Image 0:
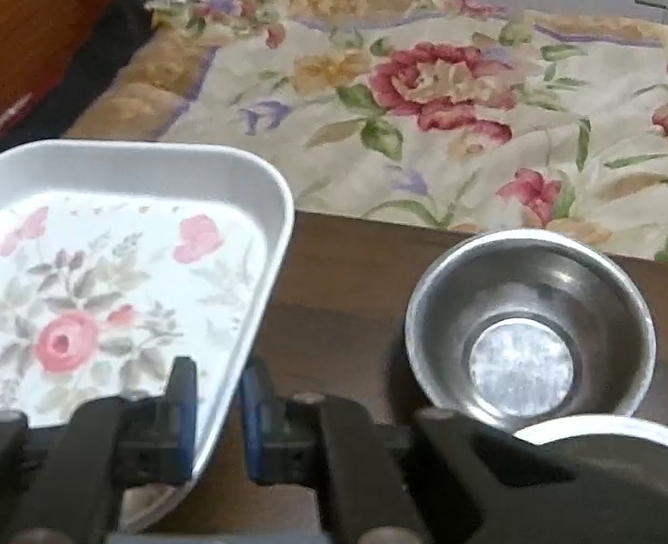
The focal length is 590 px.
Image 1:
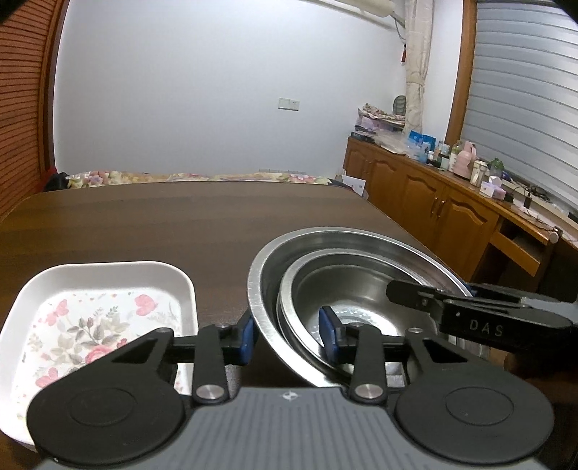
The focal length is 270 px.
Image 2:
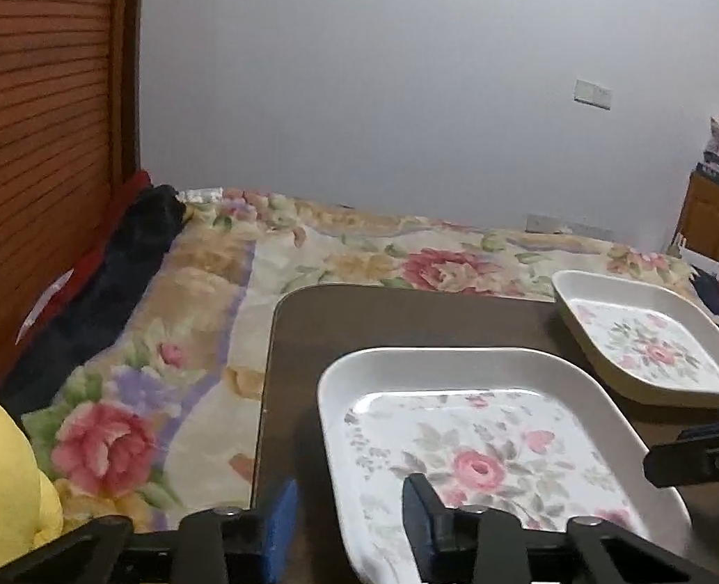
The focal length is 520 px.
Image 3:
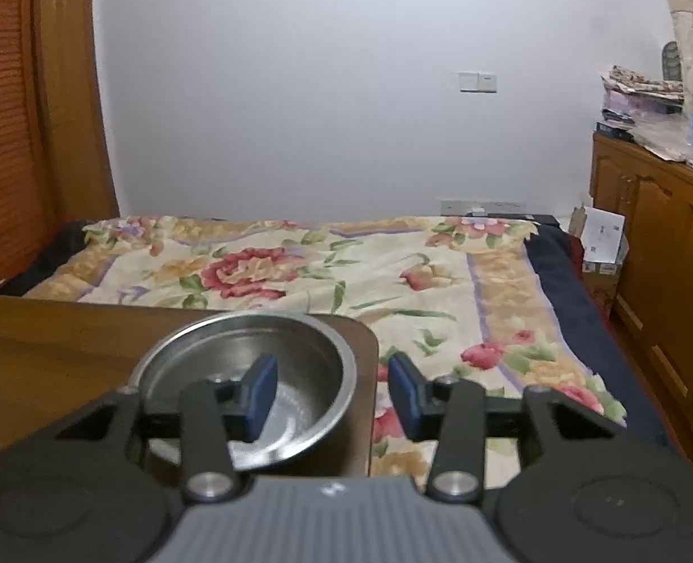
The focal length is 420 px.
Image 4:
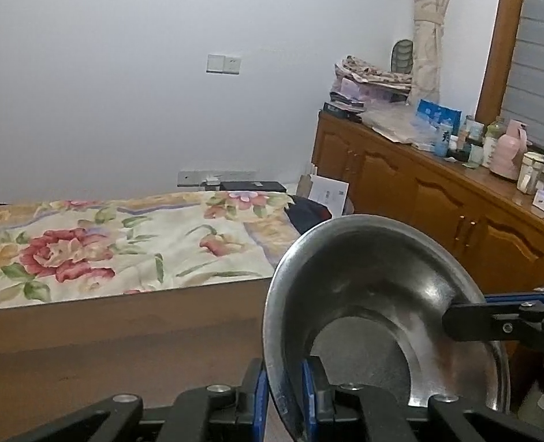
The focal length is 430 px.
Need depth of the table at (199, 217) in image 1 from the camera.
roughly 341 millimeters
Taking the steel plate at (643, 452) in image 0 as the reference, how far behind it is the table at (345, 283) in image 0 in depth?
roughly 143 millimeters
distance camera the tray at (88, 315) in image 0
roughly 172 millimeters
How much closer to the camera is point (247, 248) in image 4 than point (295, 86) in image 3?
561 millimeters
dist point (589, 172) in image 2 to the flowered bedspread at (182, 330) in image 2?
roughly 1866 millimeters
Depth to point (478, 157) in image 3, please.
roughly 1810 millimeters
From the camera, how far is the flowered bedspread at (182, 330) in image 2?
roughly 707 millimeters
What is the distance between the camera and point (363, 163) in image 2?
roughly 1984 millimeters
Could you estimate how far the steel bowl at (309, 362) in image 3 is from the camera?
roughly 250 millimeters
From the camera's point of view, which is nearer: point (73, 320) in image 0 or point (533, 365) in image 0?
point (73, 320) in image 0
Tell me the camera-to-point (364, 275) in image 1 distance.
roughly 214 millimeters
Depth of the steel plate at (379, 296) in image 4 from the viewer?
roughly 211 millimeters
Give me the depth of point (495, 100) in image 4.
roughly 1759 millimeters
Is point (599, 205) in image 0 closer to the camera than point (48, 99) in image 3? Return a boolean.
true
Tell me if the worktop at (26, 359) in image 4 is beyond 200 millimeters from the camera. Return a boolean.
true
